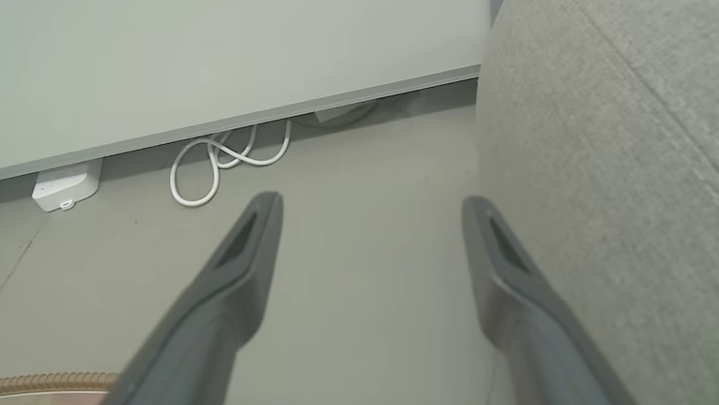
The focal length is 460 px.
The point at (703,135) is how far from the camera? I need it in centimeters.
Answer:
around 12.2 centimeters
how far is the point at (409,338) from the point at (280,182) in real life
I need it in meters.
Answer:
around 0.309 meters
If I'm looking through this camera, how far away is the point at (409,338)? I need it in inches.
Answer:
around 18.4 inches
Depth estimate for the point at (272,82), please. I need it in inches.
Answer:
around 24.8 inches
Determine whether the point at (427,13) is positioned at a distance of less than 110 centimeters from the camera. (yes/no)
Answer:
yes
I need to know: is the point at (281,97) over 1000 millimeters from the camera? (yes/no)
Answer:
no
